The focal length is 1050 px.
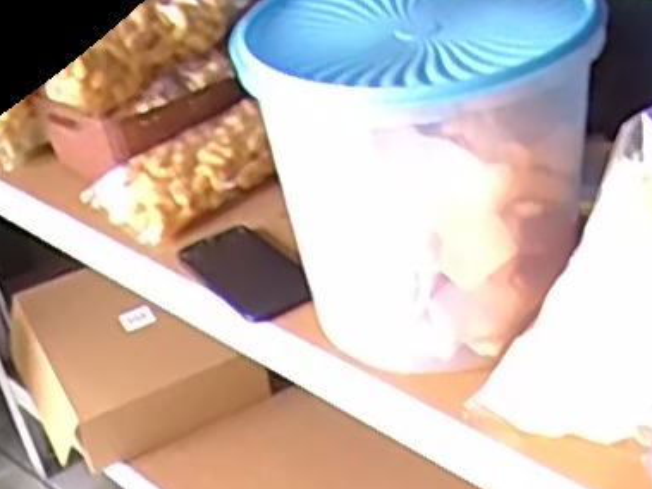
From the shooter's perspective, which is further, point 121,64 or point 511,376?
point 121,64

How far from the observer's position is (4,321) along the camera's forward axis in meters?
1.493

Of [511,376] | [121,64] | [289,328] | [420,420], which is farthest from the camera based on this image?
[121,64]

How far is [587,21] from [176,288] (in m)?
0.466

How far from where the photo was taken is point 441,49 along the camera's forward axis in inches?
28.61

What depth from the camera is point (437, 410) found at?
0.766 metres

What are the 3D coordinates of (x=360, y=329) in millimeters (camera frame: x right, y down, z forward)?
(27, 66, 811)

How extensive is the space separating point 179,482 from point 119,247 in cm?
37.5

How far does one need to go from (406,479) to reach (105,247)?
1.368 feet

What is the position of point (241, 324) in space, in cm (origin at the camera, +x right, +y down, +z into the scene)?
(-7.2, 6.9, 90.7)

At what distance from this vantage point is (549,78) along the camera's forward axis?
0.731 m

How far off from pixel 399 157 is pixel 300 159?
84 millimetres

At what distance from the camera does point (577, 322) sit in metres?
0.644

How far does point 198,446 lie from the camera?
1293 mm

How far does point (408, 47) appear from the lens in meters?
0.743

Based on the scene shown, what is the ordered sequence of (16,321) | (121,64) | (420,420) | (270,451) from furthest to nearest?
(16,321) → (270,451) → (121,64) → (420,420)

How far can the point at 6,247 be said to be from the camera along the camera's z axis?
1.556m

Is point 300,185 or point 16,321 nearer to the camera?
point 300,185

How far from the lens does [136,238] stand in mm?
1045

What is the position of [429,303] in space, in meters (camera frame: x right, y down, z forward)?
(0.075, 0.043, 0.761)

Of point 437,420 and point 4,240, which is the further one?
point 4,240

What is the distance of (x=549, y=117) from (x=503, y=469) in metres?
0.250

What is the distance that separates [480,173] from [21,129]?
0.686 metres
